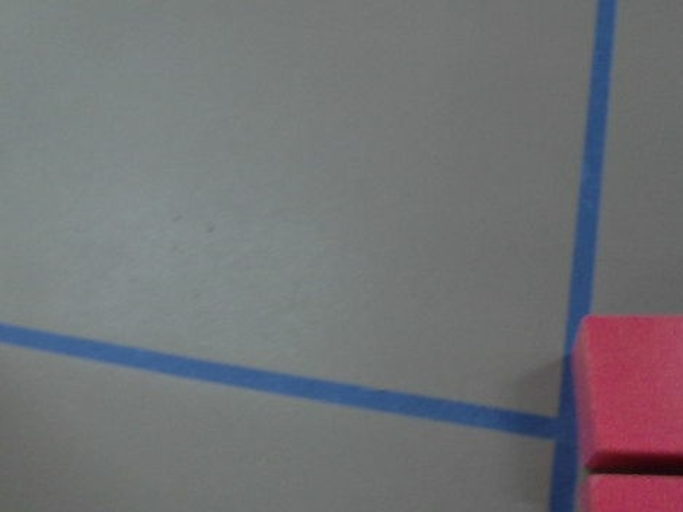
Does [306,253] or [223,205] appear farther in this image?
[223,205]

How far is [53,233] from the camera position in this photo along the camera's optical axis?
14.70 inches

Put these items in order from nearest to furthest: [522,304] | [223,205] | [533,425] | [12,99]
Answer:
[533,425] → [522,304] → [223,205] → [12,99]

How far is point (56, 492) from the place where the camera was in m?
0.32

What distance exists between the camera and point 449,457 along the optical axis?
28.2cm

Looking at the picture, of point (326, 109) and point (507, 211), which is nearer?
point (507, 211)

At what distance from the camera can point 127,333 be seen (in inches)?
13.35

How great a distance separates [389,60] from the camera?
14.60 inches

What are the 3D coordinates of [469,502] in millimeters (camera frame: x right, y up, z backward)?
(52, -101, -273)

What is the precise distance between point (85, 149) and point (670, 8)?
1.075 feet

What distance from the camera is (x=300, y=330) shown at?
0.32 meters

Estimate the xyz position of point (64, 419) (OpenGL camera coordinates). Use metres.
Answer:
(-0.132, -0.078, -0.328)

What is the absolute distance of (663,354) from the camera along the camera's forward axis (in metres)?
0.23

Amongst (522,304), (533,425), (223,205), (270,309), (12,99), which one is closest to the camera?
(533,425)

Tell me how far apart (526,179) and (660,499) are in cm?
16.0

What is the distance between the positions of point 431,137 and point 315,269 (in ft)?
0.30

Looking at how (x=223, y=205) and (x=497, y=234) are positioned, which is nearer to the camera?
(x=497, y=234)

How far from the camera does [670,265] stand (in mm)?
293

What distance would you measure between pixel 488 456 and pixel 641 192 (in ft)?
0.46

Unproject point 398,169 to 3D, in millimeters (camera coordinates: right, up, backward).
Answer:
(29, 44, -342)

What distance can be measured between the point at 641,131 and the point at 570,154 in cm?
3.6

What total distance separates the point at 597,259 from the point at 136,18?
1.019ft

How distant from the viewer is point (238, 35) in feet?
1.32
